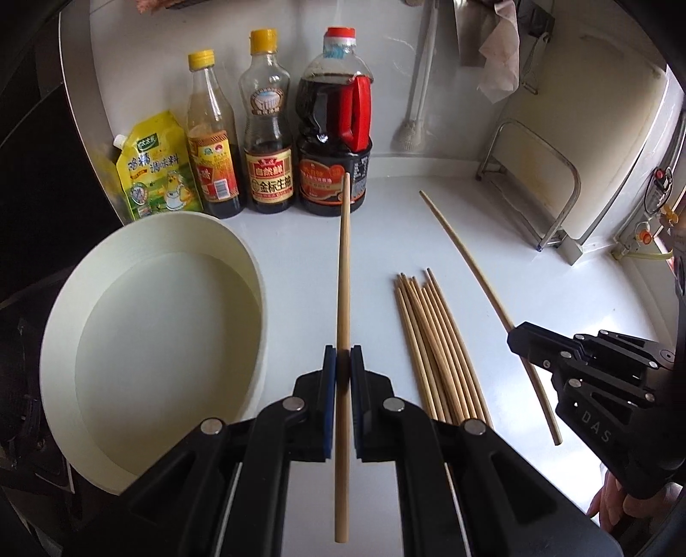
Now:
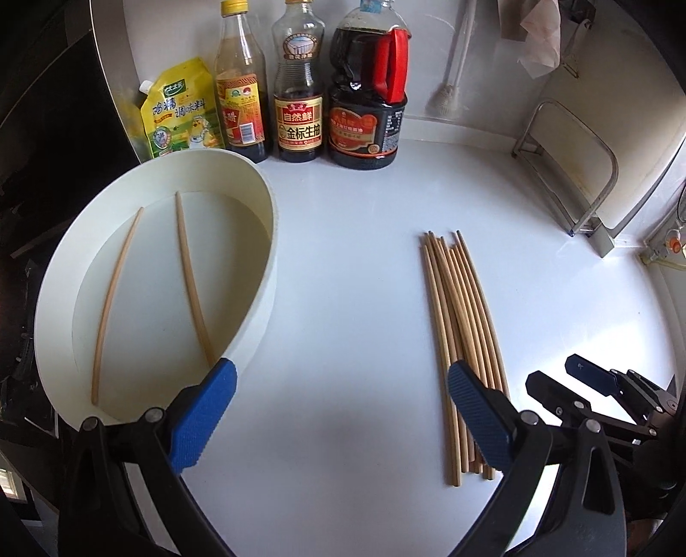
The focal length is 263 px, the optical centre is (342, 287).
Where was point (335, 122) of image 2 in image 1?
[304, 173]
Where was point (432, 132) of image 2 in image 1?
[398, 167]
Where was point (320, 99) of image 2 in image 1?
[289, 151]
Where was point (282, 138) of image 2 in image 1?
[256, 191]
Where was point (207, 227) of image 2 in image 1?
[195, 289]
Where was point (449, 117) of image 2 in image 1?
[414, 151]
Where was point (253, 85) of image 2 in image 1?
[224, 141]
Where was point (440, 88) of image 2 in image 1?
[403, 124]
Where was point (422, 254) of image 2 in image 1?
[397, 297]
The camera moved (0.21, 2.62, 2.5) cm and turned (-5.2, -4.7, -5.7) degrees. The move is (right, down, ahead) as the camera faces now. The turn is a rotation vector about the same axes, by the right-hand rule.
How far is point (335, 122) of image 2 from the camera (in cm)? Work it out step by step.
Match in image 1: (304, 173)
Lens distortion: too large to triangulate
Estimated depth ~ 28.7 cm
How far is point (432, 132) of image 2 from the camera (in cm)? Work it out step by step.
Match in image 1: (398, 167)
Lens distortion: too large to triangulate
Estimated depth ~ 38.1 cm
